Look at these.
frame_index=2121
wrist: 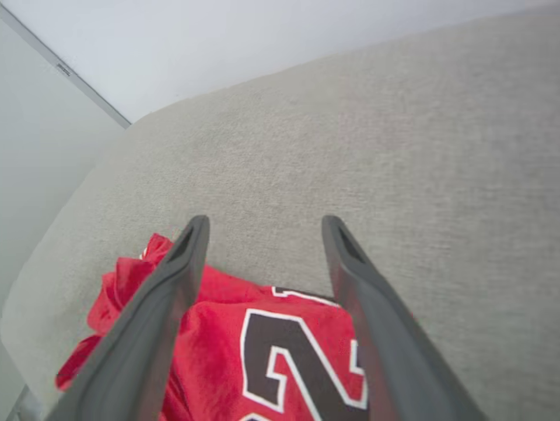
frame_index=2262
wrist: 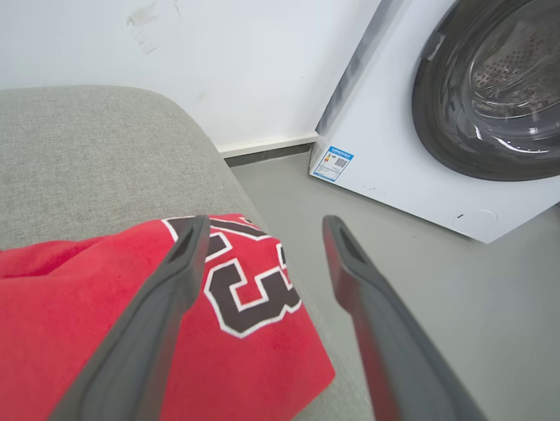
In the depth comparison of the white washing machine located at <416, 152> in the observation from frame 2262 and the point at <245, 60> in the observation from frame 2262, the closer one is the point at <245, 60> in the observation from frame 2262.
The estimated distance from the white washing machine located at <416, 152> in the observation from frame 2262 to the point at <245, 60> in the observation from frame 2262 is 18.0 inches.
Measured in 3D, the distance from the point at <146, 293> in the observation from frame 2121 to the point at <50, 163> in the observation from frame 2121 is 40.4 inches.
